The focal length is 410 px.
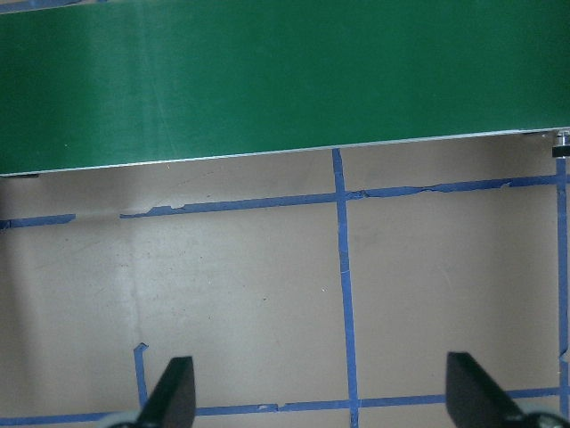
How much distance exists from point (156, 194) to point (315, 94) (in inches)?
8.46

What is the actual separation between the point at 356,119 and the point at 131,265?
0.986 feet

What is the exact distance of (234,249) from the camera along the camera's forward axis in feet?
1.538

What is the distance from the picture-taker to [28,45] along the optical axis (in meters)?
0.388

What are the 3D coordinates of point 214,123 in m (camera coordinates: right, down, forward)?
(-0.069, -0.084, 0.384)

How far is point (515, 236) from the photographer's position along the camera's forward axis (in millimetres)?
454

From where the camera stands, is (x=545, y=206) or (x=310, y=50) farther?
(x=545, y=206)

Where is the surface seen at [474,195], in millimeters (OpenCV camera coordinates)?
(204, -19, 452)

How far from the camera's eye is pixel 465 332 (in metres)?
0.466

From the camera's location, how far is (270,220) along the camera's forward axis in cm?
46.4

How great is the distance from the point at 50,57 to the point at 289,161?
0.832ft

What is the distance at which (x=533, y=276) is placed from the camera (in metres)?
0.457

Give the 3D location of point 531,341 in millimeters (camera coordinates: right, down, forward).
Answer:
(274, 145, 464)

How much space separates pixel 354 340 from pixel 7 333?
16.25 inches

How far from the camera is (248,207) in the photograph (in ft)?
1.520

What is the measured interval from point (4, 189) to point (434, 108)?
1.557 feet

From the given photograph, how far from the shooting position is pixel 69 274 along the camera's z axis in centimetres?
48.0

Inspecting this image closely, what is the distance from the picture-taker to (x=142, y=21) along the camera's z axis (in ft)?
1.246

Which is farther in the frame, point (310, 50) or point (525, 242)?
point (525, 242)

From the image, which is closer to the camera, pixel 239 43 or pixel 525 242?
pixel 239 43

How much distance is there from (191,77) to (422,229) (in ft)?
0.950
